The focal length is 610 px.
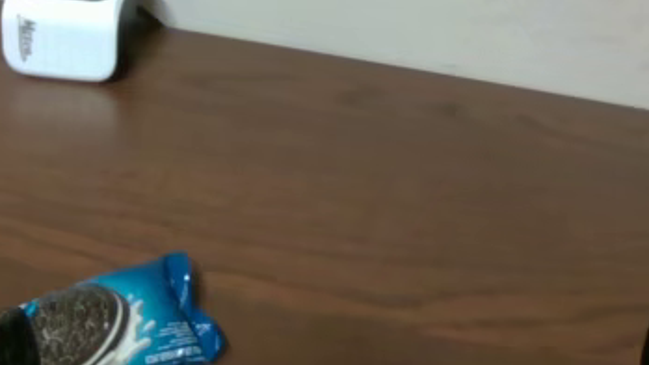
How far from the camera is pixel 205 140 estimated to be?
1.454 feet

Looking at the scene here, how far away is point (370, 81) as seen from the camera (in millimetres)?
568

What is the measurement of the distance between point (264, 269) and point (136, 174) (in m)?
0.119

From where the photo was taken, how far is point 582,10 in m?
0.563

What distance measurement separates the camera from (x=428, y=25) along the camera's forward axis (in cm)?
58.3

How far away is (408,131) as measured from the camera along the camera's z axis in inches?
19.70

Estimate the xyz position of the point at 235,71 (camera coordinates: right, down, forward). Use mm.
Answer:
(-80, -100, 542)

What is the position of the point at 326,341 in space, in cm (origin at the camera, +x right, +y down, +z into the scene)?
(0.1, 7.9, 30.9)

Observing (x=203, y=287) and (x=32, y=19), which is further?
(x=32, y=19)

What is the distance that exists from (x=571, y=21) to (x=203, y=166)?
1.262ft

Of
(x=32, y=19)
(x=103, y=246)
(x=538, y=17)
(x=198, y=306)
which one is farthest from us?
(x=538, y=17)

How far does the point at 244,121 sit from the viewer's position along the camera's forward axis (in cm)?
47.4

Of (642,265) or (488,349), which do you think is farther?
(642,265)

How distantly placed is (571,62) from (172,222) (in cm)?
43.3

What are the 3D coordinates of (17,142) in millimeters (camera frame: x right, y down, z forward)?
(-208, -27, 410)

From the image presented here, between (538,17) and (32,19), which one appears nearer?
(32,19)

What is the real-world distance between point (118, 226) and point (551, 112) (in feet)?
1.340

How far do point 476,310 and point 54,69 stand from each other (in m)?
0.364

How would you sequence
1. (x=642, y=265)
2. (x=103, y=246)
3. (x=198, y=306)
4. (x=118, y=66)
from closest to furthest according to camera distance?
(x=198, y=306), (x=103, y=246), (x=642, y=265), (x=118, y=66)

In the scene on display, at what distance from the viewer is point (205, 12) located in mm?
593

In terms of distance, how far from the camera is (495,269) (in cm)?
37.4

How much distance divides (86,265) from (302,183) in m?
0.151

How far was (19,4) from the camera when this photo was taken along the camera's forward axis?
0.452 metres
